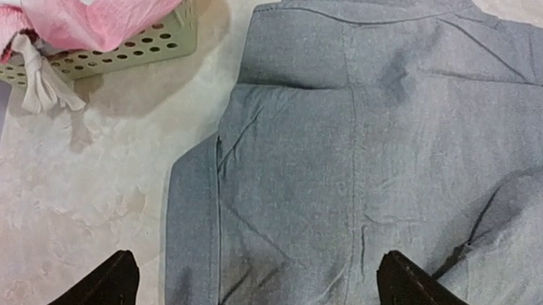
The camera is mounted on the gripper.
Suppose a camera move to centre the basket near x=171, y=38 is too small. Which side of centre will the basket near x=171, y=38 still be on, left or right?
Left

To push the grey trousers near x=389, y=104 aside, should the gripper travel along the left or right part of the frame?
Right

Would the NumPy slice img[:, img.shape[1] // 2:] include the part of the grey trousers near x=389, y=104?
Yes

Turning the camera which way, left or right, would succeed in moving the basket near x=171, y=38 toward the centre of the frame?
Left

